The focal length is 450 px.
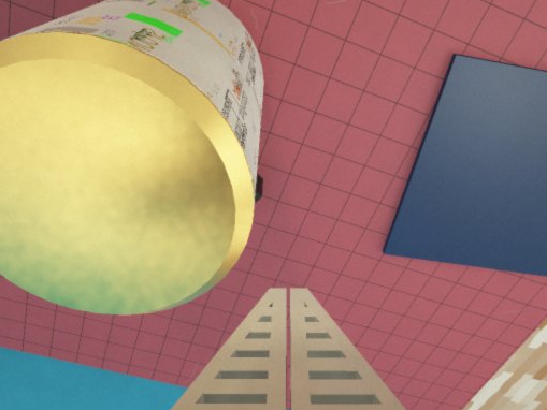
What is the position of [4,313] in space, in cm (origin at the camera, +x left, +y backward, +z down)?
(15.9, -26.9, 6.5)

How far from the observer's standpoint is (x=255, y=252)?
0.808ft

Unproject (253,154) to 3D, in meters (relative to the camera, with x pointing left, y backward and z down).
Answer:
(0.005, -0.115, -0.013)

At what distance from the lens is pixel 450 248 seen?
0.24 metres

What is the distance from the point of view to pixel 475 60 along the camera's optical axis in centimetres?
19.1

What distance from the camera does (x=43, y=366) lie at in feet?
1.50

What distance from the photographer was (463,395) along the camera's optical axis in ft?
1.01

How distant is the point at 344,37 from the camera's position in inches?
7.51

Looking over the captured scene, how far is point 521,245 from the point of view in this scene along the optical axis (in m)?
0.24

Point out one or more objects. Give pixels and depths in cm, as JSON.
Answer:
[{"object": "can", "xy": [106, 151], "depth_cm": 9.8}, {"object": "tile", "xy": [520, 165], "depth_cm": 21.5}]

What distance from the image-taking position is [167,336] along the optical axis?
27.8 cm

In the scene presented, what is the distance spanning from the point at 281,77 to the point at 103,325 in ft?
0.60
